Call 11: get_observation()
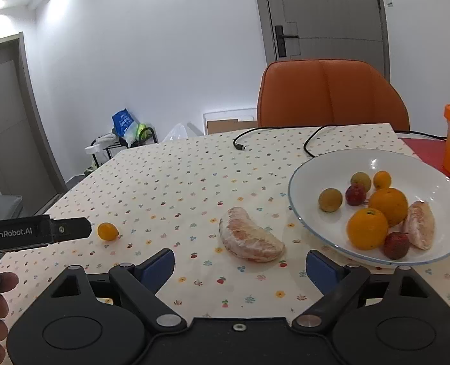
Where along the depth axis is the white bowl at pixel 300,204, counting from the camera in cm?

The white bowl at pixel 300,204 sits about 22.7 centimetres away.

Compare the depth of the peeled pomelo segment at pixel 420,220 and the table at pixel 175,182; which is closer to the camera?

The peeled pomelo segment, by the look of it.

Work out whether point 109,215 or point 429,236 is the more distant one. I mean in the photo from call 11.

Point 109,215 is further.

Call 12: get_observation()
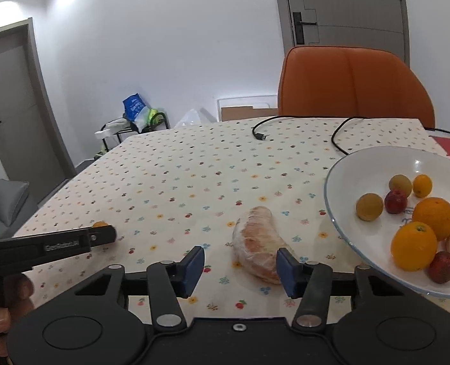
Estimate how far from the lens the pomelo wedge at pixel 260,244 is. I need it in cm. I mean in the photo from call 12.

17.6 centimetres or so.

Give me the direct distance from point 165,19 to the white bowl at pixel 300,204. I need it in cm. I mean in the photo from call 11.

Estimated: 189.0 centimetres.

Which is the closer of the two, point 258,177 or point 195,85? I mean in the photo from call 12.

Point 258,177 is nearer.

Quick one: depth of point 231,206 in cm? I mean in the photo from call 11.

It's 29.7 centimetres away.

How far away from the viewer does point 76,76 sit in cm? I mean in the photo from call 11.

188.1 centimetres, roughly.

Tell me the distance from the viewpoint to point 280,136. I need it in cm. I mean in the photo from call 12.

Estimated at 40.6 centimetres.

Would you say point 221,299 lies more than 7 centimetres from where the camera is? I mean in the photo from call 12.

yep

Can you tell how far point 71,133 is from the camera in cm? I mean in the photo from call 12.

The depth is 239.9 centimetres.

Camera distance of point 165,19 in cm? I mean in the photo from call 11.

It's roughly 149.5 centimetres from the lens.

